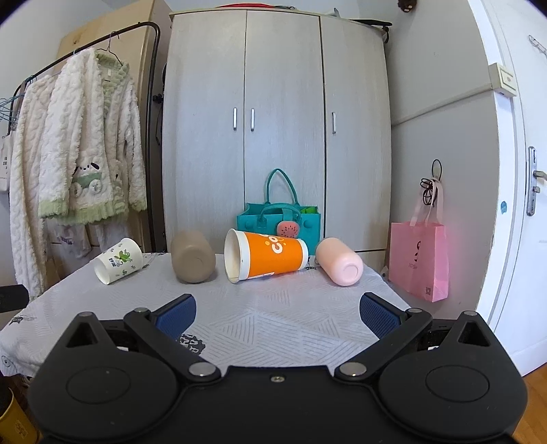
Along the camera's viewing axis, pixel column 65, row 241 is 102.8 centimetres out.
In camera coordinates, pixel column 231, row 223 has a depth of 108.4 centimetres.
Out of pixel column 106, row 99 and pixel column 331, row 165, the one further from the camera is pixel column 331, row 165.
